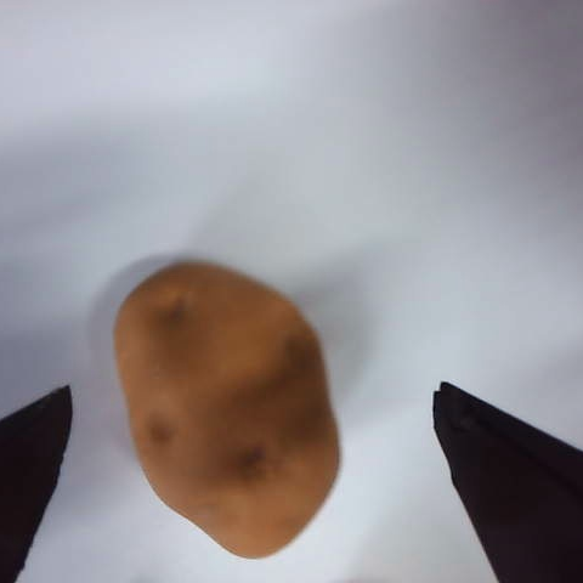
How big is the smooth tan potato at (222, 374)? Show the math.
Real span ≈ 9.3 cm
Opposite edges: (198, 261), (261, 557)
Span in the image = √((261 - 198)² + (557 - 261)²) = 303 px
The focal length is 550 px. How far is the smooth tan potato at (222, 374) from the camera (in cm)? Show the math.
Distance = focal length × real span / span in the image = 550 × 9.3 / 303 = 16.9 cm
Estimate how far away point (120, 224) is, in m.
0.226
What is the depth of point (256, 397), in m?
0.161
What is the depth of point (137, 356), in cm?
16.6
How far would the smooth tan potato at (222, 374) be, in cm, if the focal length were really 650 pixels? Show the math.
Distance = focal length × real span / span in the image = 650 × 9.3 / 303 = 20.0 cm
